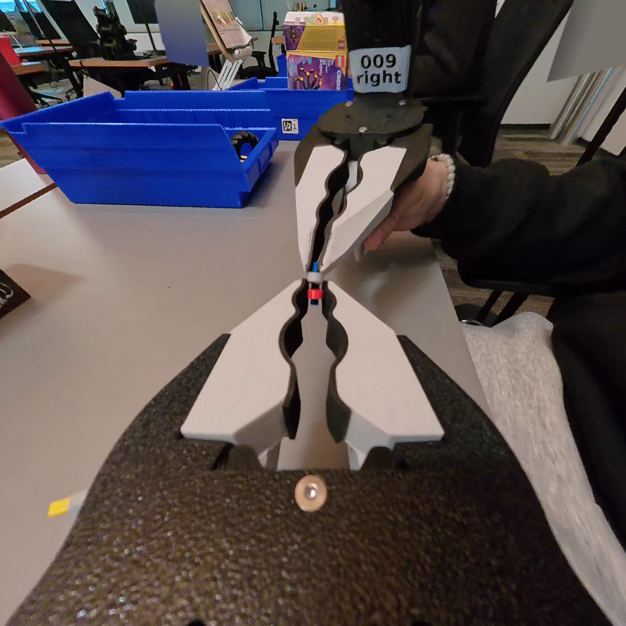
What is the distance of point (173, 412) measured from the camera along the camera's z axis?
6.9cm

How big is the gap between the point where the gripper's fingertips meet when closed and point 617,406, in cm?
22.6

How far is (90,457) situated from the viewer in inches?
6.34

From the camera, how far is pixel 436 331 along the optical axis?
22.1cm

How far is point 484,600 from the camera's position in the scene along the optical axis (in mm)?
38

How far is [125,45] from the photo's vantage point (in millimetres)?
2341

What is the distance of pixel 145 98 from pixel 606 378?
0.700 meters

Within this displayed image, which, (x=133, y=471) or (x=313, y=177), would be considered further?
(x=313, y=177)

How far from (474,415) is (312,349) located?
0.149 m

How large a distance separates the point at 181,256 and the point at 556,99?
4312 millimetres

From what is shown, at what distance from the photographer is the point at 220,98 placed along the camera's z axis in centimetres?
44.0

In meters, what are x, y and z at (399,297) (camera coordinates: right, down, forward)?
(0.082, -0.014, 0.248)

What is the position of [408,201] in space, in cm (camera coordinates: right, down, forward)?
(7.0, -8.2, 19.4)

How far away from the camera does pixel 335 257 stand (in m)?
0.143

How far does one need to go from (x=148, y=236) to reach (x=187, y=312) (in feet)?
0.520

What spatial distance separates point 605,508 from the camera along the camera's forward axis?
167 millimetres

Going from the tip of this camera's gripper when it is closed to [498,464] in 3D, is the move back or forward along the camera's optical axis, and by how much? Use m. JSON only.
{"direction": "back", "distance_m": 0.094}

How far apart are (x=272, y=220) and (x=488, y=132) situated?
90.8 cm

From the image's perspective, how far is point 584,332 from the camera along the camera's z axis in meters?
0.223

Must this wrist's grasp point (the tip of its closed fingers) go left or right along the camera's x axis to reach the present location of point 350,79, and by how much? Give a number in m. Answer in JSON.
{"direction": "right", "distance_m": 0.093}

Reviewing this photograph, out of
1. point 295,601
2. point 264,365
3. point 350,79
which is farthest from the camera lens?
point 350,79

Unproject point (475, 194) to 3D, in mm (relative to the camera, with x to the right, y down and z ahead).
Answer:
(150, -110, 244)

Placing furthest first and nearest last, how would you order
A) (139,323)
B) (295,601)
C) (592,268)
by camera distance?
(592,268) → (139,323) → (295,601)

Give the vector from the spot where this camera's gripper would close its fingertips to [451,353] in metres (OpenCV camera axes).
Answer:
(0.108, 0.046, 0.053)

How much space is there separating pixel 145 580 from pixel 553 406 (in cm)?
28.2

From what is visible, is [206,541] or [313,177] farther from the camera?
[313,177]

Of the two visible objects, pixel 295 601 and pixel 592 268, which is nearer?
pixel 295 601
